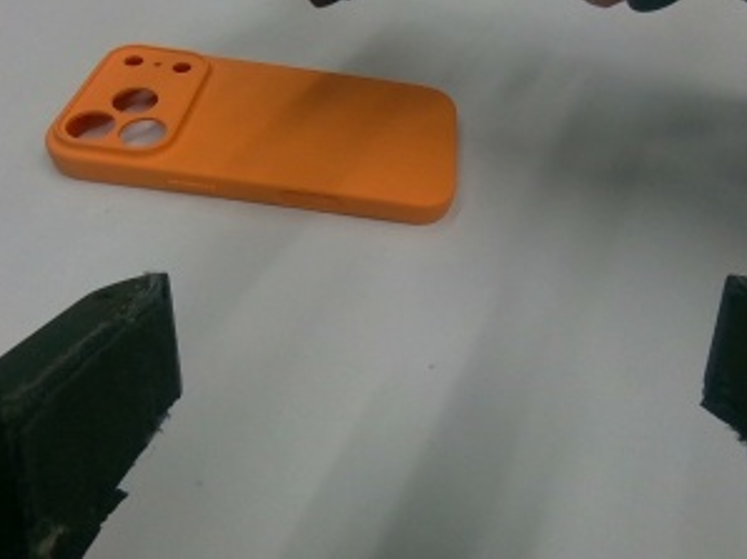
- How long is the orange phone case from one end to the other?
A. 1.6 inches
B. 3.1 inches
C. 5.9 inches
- C
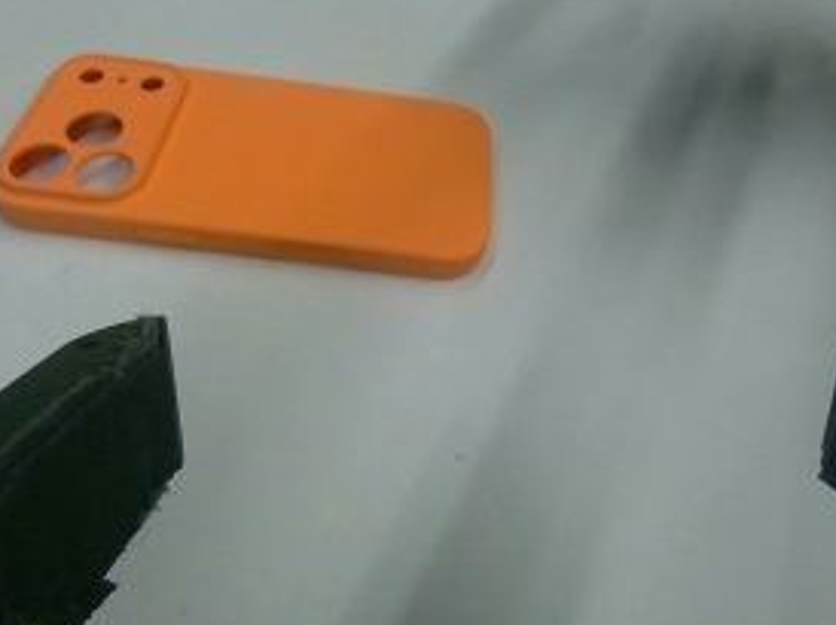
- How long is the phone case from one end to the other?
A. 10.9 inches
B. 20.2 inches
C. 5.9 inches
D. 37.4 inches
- C
